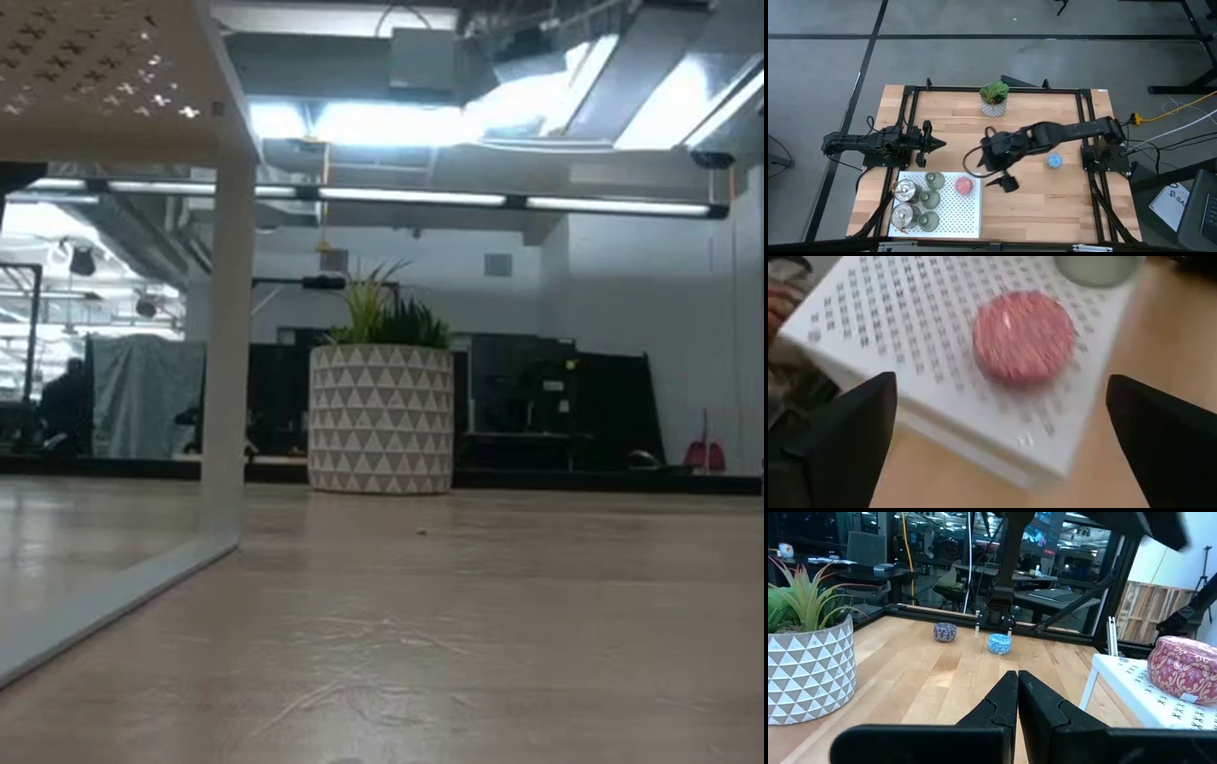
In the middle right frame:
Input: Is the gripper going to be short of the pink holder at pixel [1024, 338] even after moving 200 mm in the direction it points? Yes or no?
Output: no
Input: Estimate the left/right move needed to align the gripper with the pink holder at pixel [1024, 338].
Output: 1.9 cm right
